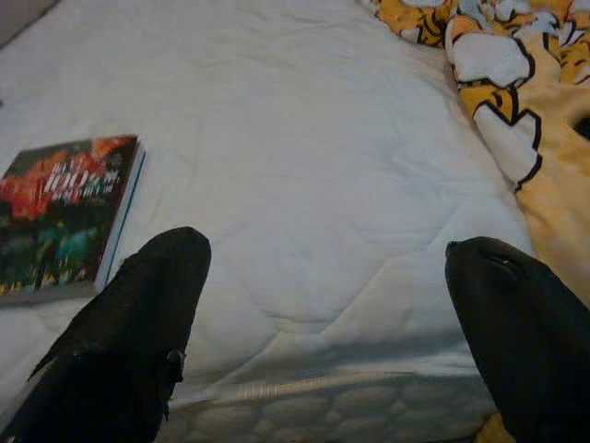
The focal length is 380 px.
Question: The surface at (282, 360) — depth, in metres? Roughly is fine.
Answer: 0.32 m

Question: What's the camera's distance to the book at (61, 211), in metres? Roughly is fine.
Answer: 0.36 m

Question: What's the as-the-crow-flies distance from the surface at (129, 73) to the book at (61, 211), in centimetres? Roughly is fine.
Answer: 33 cm

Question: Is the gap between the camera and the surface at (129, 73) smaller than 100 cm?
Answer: yep

